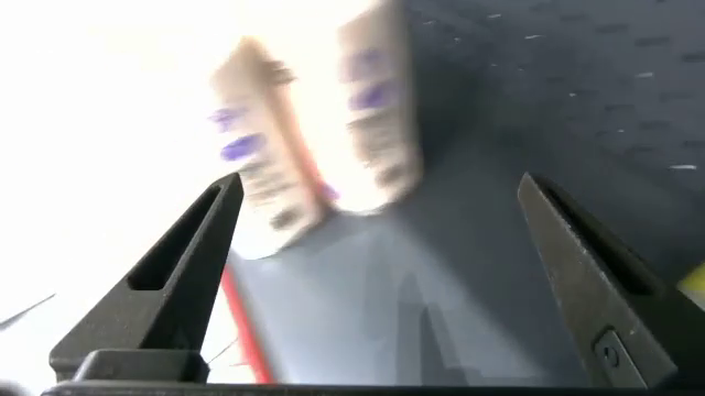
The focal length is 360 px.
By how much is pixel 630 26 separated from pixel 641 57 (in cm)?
2.1

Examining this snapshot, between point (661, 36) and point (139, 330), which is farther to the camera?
point (661, 36)

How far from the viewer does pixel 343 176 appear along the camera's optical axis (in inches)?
10.10

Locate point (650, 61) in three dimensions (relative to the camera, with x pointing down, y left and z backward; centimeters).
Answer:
(-8.6, -18.9, -22.6)

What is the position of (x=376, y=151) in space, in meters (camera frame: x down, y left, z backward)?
(-0.030, -0.016, -0.235)

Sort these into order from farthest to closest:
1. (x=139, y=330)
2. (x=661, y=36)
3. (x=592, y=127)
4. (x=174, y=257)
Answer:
(x=592, y=127) > (x=661, y=36) > (x=174, y=257) > (x=139, y=330)

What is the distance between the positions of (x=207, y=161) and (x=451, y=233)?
178mm

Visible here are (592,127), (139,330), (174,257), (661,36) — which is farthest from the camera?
(592,127)

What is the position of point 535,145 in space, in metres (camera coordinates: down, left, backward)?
(-0.043, -0.153, -0.298)

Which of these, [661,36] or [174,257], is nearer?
[174,257]

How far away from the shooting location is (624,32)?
0.750ft

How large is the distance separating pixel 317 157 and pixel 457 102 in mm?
164

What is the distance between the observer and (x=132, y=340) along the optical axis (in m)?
0.068

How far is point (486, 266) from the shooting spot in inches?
10.04

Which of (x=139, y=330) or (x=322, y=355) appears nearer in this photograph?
(x=139, y=330)

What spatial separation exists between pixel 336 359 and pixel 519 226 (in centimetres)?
16.1

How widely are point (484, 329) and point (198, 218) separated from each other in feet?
0.654

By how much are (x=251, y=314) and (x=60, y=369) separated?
219 millimetres

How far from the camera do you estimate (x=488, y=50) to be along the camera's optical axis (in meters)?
0.332

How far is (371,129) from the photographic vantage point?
0.722ft

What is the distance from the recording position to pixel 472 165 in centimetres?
30.0

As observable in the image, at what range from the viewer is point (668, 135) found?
0.803 feet

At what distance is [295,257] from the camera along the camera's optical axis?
0.291m
